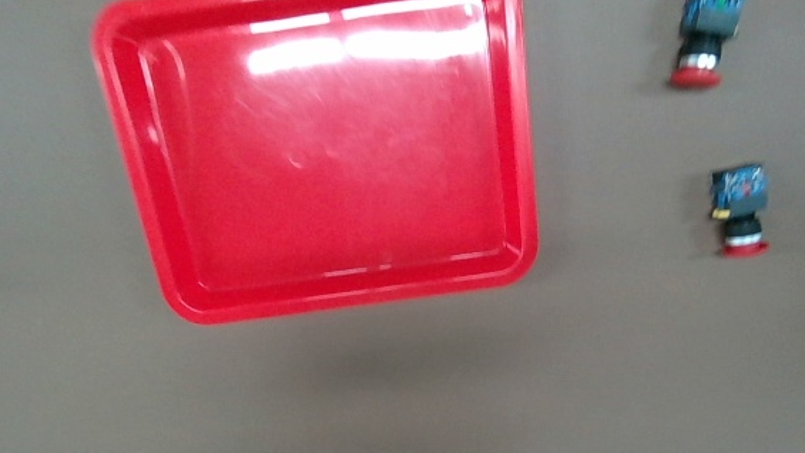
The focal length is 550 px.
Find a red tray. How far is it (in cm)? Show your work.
Location: (321, 126)
Opposite edges: (127, 165), (528, 112)
Apparent size = √((528 - 127)² + (165 - 112)²) = 404 px
True size ≈ 32.6 cm
Depth = focal length × true size / apparent size = 550 × 32.6 / 404 = 44.4 cm
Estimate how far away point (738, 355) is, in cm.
54.3
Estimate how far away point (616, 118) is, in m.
0.472
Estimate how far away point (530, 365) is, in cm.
54.1
